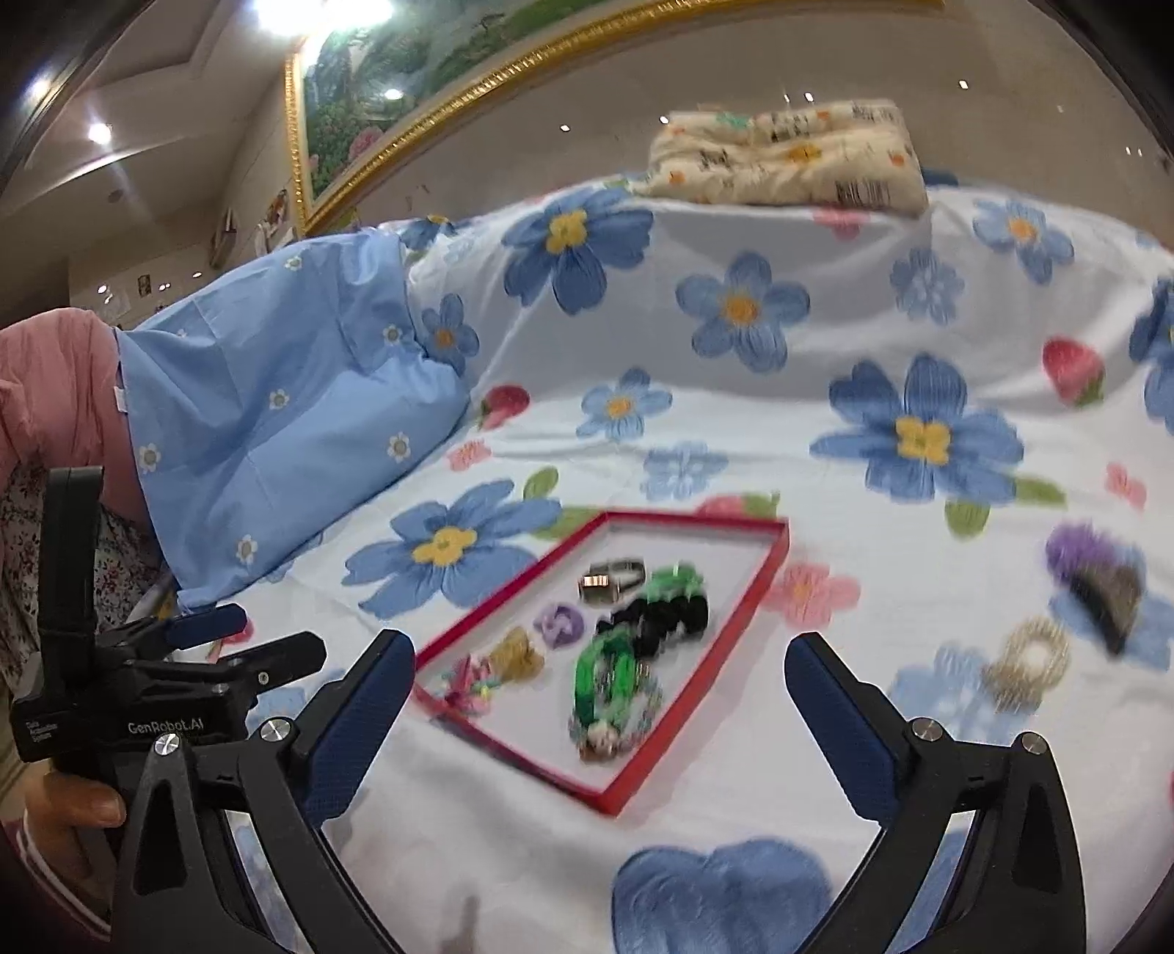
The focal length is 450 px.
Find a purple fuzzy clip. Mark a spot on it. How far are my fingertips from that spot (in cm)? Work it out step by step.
Where the fingertips would meet: pixel (600, 628), depth: about 12.9 cm
Purple fuzzy clip: pixel (560, 624), depth: about 36.3 cm
Ahead = object depth - fingertip depth = 36.3 - 12.9 = 23.4 cm
Right of the fingertips: about -3.1 cm
Down from the fingertips: about 6.2 cm
Distance = sqrt(ahead^2 + right^2 + down^2) = sqrt(23.4^2 + (-3.1)^2 + 6.2^2) = 24.4 cm
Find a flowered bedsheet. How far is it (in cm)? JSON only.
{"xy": [947, 392], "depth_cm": 44.9}
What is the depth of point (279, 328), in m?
0.69
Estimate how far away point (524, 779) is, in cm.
20.8
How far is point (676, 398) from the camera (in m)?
0.63
